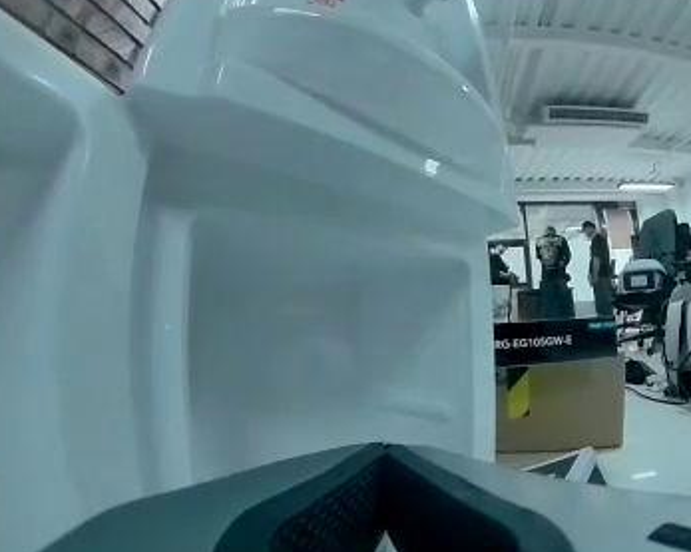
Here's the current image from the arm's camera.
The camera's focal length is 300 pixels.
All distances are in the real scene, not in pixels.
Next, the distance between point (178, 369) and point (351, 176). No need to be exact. 0.12 m.
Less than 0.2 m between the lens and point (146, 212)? Yes.
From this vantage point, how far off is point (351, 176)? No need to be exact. 0.15 m.
